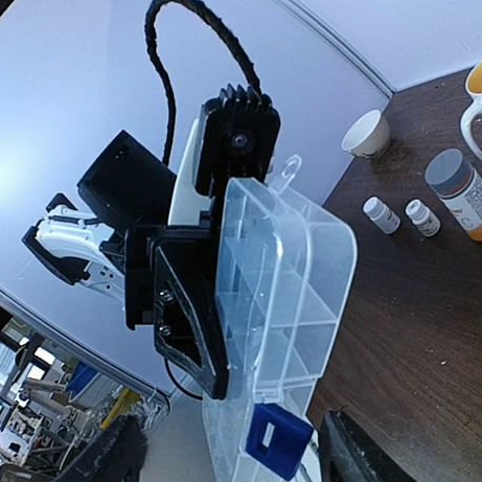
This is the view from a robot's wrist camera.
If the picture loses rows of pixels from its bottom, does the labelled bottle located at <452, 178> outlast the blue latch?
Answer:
Yes.
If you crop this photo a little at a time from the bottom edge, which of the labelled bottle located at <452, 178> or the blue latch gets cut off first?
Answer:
The blue latch.
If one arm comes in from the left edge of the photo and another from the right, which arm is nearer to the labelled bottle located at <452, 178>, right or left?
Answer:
Right.
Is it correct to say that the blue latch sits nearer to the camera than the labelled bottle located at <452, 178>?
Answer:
Yes.
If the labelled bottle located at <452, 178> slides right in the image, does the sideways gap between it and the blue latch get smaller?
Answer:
No.
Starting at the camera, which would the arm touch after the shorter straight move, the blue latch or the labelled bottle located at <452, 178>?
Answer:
The blue latch.
